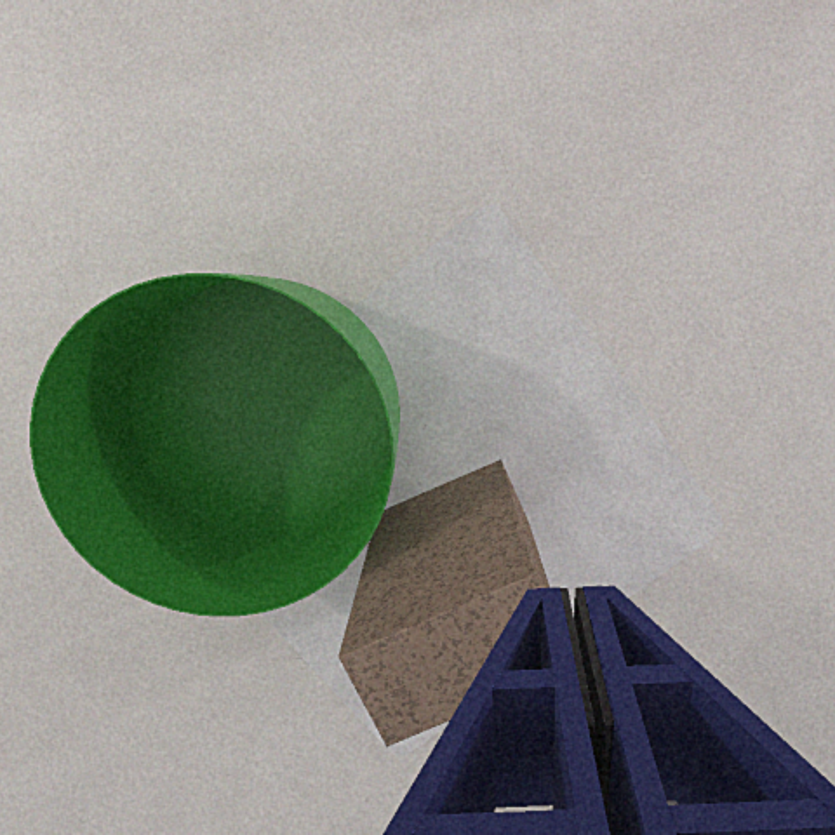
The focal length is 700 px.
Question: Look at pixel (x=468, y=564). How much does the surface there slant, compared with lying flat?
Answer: 90 deg.

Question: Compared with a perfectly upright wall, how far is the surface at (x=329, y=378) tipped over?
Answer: 90 deg.

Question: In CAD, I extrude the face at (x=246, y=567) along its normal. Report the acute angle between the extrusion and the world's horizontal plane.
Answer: 2 deg.

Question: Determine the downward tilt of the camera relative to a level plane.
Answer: 77 deg.

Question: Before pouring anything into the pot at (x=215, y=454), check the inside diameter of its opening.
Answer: 20 centimetres.

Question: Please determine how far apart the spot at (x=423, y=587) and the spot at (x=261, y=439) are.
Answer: 20 centimetres.

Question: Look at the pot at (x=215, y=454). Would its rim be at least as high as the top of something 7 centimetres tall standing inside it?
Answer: Yes.

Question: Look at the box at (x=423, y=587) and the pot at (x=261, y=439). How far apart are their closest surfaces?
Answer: 1 centimetre.

